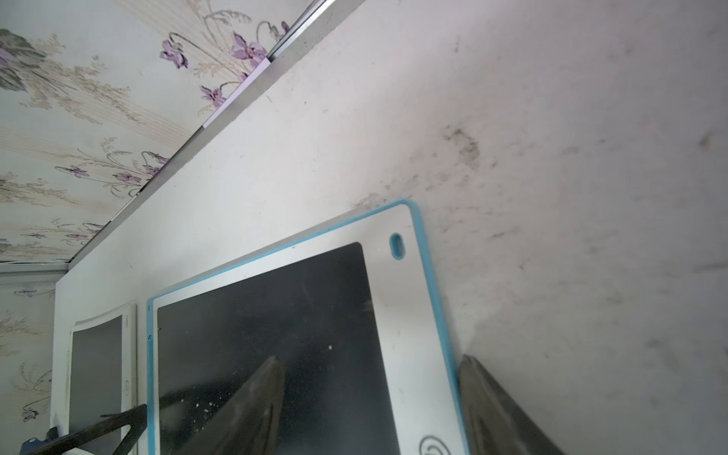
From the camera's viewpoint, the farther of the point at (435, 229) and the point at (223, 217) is the point at (223, 217).
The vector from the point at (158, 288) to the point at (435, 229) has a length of 26.7 centimeters.
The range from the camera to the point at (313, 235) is 13.7 centimeters.
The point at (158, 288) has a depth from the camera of 24.0 centimeters.
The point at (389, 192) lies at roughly 11.7 centimeters from the camera.
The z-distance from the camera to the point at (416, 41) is 11.7 centimeters.
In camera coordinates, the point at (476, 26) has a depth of 10.3 centimeters.
